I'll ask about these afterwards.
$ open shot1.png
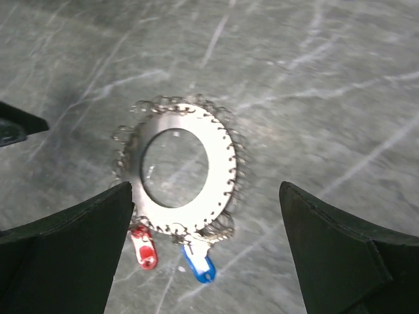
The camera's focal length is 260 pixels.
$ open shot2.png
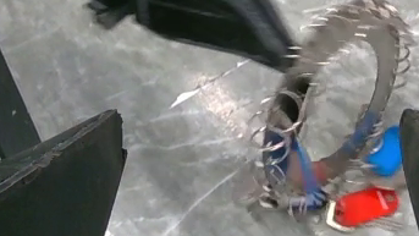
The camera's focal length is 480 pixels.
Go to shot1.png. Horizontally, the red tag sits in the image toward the left.
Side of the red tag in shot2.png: right.
